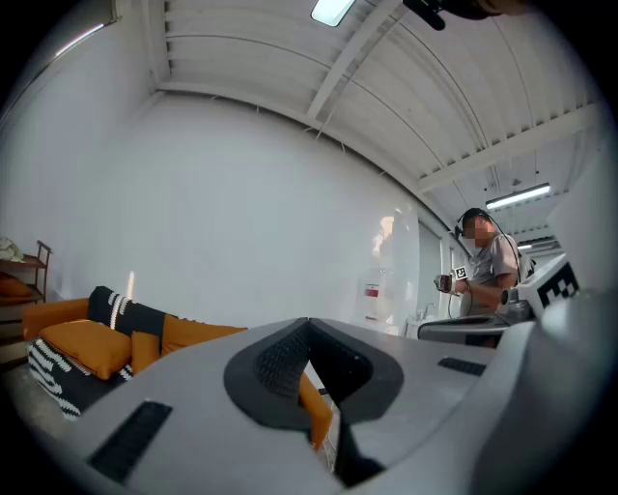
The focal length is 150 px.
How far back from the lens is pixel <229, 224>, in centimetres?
99.4 centimetres
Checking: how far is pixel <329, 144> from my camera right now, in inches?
58.6 inches
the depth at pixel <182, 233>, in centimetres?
84.3 centimetres
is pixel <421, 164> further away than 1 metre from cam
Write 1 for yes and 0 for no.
1
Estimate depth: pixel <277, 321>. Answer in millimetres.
1042 millimetres
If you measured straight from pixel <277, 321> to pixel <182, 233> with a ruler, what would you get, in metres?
0.964 metres
